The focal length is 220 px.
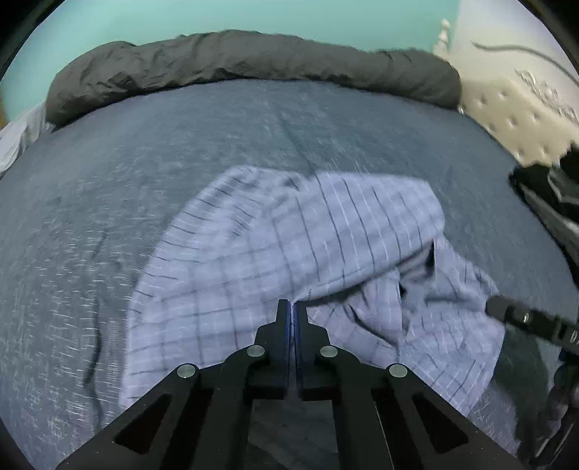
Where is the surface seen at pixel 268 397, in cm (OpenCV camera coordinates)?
(-0.7, 5.3, 6.0)

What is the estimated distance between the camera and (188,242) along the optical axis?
0.152 meters

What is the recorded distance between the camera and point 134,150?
263mm

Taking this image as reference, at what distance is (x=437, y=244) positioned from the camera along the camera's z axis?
0.136 meters

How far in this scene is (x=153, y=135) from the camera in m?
0.293

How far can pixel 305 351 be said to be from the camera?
0.076 m

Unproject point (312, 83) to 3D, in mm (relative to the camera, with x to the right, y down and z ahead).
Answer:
(74, -493, 607)

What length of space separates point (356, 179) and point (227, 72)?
0.637 metres

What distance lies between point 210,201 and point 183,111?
32.9cm

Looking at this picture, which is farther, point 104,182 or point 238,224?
point 104,182

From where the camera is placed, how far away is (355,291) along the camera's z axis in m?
0.133

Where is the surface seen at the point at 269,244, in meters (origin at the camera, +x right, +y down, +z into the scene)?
(-0.013, 0.006, 0.144)

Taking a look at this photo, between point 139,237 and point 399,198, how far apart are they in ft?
0.695

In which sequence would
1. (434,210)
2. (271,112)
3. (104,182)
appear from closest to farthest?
(434,210), (104,182), (271,112)

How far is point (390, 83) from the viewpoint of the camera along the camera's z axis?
0.634 m

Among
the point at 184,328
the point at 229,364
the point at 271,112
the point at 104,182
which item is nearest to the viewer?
the point at 229,364

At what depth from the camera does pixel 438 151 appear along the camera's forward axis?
0.389 m

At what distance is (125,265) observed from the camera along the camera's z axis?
14.5 centimetres

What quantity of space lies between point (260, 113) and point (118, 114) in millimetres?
399

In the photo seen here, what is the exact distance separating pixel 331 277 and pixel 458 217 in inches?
9.32

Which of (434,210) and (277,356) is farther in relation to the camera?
(434,210)

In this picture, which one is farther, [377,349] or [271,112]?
[271,112]

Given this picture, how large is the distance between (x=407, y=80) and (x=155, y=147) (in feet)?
2.890
